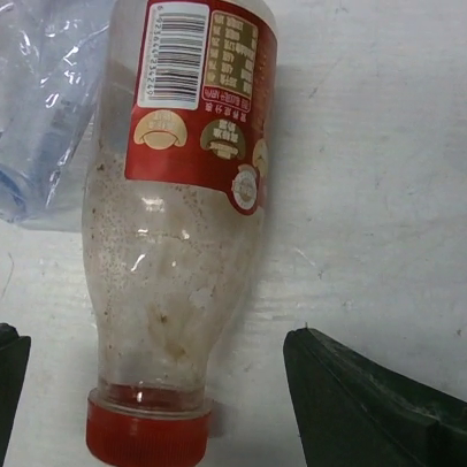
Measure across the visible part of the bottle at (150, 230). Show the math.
Actual span ≈ 5.6 cm
Edges: (83, 224), (260, 242)
Apparent span = √((260 - 83)² + (242 - 224)²) = 178 px
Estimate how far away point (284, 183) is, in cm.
18.6
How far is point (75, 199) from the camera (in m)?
0.205
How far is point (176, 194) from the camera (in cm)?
14.2
